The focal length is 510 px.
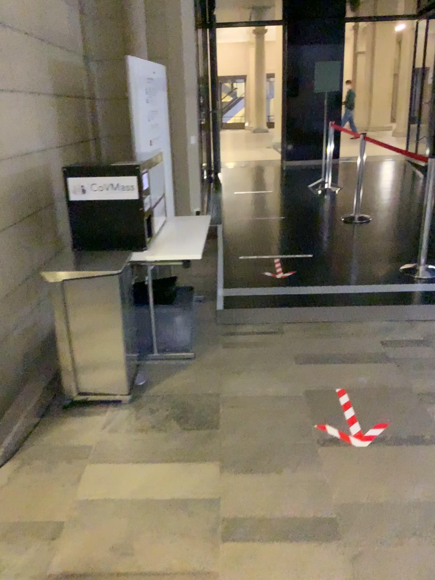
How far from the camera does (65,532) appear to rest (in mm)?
1939

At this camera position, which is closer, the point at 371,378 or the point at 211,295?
the point at 371,378

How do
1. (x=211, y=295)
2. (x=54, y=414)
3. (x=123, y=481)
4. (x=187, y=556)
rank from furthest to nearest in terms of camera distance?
1. (x=211, y=295)
2. (x=54, y=414)
3. (x=123, y=481)
4. (x=187, y=556)

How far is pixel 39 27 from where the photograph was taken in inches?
140

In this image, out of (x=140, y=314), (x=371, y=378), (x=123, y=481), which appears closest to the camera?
(x=123, y=481)

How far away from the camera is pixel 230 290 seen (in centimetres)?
426

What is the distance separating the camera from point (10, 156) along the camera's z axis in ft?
10.0

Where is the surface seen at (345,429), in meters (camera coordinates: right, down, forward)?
(0.62, 0.68, 2.50)

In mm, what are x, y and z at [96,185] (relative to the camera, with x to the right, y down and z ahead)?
(-709, -614, 2983)

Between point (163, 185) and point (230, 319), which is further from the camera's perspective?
point (163, 185)

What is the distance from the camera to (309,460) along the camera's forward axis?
7.52 ft

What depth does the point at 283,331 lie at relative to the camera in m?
3.61

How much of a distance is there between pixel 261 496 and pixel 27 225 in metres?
2.28

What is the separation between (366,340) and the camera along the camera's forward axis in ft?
11.2

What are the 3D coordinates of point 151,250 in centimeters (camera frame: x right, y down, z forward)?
(-39, -24, 306)

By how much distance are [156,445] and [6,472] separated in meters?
0.67

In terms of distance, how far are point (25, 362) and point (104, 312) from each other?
0.94m

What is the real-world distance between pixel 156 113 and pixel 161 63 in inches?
30.0

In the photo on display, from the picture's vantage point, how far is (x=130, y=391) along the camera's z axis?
287 cm

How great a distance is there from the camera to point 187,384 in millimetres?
2970

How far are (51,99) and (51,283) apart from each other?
75.6 inches

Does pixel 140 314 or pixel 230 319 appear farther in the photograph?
pixel 230 319

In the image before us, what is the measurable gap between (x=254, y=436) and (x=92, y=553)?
3.02 feet
